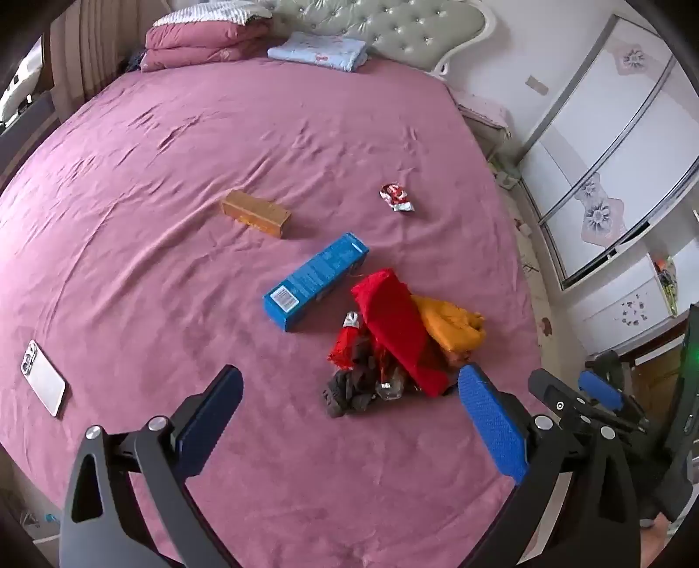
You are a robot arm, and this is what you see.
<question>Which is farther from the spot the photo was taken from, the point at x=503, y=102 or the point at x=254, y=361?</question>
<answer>Looks like the point at x=503, y=102.</answer>
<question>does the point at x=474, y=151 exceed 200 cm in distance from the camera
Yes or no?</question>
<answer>No.</answer>
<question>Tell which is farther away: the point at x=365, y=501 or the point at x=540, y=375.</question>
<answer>The point at x=365, y=501 is the more distant one.</answer>
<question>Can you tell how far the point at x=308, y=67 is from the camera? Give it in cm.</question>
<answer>It's about 90.0 cm away.</answer>
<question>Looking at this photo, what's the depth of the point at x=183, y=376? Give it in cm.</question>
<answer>Roughly 30.3 cm from the viewpoint.</answer>
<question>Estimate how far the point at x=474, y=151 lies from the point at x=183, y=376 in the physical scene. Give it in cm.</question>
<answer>Best guess: 105.8 cm.</answer>
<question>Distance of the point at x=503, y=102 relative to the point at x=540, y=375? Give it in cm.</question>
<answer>Just about 215.0 cm.</answer>
